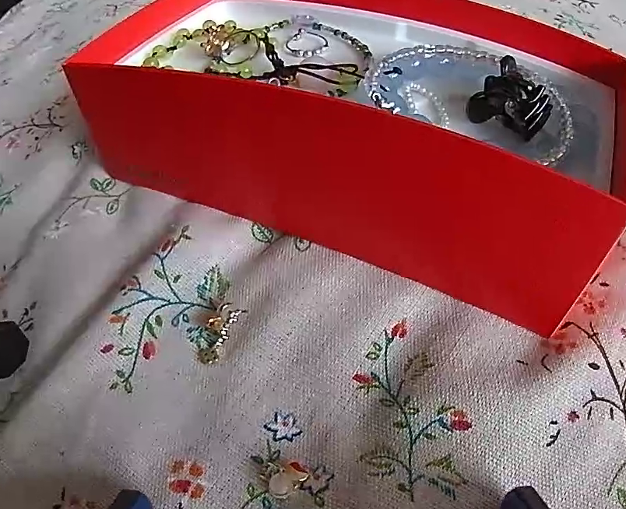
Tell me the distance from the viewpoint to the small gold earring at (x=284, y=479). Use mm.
Estimated at 112 millimetres.
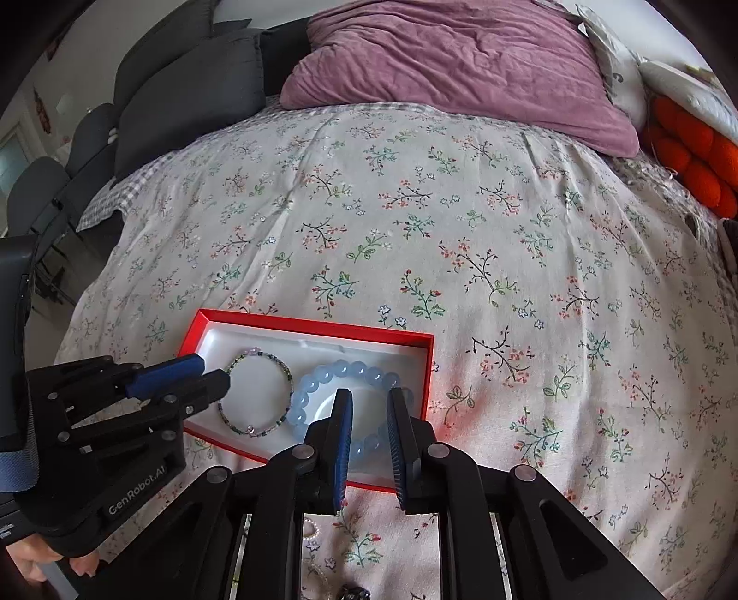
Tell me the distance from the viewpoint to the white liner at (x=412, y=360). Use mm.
Estimated at 173 millimetres.
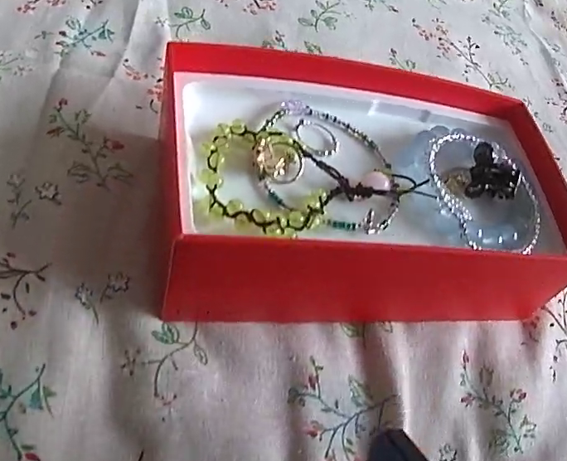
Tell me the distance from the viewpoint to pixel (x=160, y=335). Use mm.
Estimated at 179 millimetres.
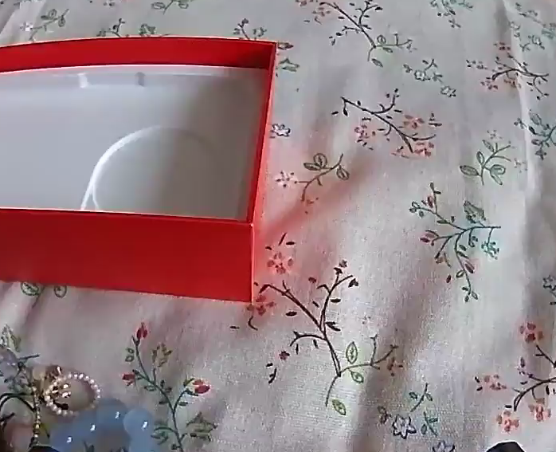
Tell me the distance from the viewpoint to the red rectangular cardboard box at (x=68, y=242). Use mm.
Estimated at 163 millimetres.
